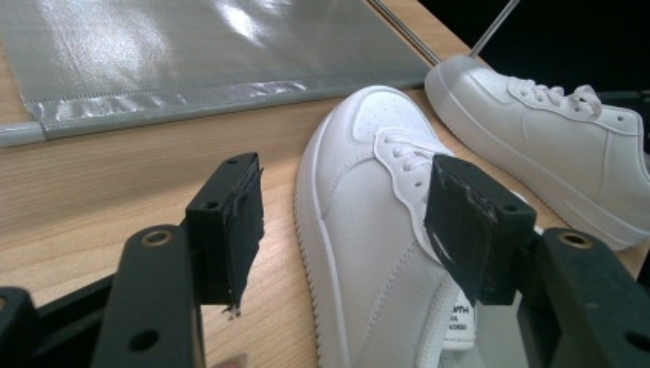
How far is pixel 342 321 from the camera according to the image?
0.152 m

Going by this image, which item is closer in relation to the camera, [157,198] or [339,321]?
[339,321]

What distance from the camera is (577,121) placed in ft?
1.004

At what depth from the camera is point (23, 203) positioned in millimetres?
165

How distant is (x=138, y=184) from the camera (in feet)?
0.636

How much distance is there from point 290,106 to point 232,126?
62mm

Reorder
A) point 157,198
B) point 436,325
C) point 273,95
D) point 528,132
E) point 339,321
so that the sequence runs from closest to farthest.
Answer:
point 436,325 → point 339,321 → point 157,198 → point 273,95 → point 528,132

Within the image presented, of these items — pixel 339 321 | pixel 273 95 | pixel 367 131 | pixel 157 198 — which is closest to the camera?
pixel 339 321

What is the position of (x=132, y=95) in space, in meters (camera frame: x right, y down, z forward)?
(-0.132, -0.061, 0.227)

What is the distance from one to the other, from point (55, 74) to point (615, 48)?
3.030 feet

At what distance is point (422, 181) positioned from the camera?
0.518 feet

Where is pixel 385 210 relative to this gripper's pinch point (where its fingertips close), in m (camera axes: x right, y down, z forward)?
(0.019, 0.005, 0.046)

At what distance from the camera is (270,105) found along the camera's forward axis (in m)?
0.280

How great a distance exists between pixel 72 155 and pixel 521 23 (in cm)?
89.9

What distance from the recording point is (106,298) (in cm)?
7.0

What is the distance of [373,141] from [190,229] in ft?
0.472

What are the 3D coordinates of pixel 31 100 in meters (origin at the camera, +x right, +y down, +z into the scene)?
(-0.175, -0.050, 0.196)

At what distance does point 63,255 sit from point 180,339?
0.150 metres

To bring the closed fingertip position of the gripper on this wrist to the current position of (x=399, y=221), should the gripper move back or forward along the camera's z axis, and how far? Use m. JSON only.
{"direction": "forward", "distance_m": 0.034}

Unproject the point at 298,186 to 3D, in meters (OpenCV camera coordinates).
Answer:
(-0.019, 0.001, 0.232)

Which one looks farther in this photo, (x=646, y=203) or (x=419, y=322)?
(x=646, y=203)

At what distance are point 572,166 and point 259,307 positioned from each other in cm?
31.8

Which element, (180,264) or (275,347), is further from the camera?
(275,347)

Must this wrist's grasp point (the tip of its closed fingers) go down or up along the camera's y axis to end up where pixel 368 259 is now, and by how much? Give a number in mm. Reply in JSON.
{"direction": "down", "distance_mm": 27}

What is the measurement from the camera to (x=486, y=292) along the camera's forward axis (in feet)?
0.266

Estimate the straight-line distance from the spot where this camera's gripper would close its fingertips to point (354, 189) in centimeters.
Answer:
7.1

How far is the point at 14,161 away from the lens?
0.574 ft
